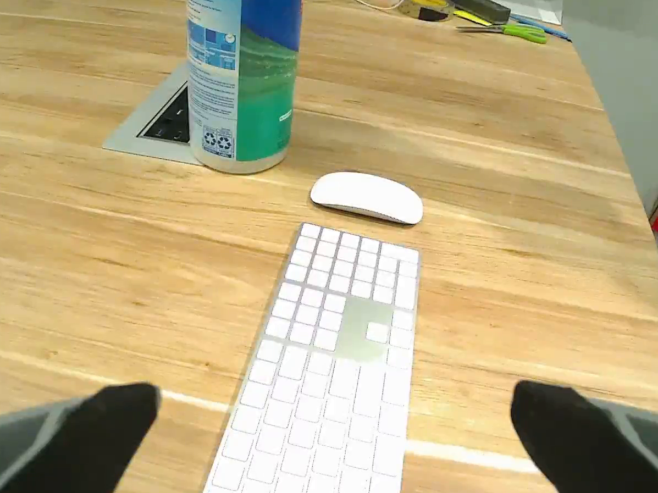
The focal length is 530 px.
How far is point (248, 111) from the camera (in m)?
0.50
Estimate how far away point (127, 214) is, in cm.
48.8
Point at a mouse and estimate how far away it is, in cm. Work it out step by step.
Location: (365, 194)
Edge pixels: (314, 183), (422, 206)
Size in the image = √((422 − 314)² + (206 − 183)²) = 110 px
Physical size ≈ 11.1 cm
Depth = focal length × physical size ÷ size in the image = 530 × 11.1 ÷ 110 = 53.5 cm
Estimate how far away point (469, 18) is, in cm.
106.6
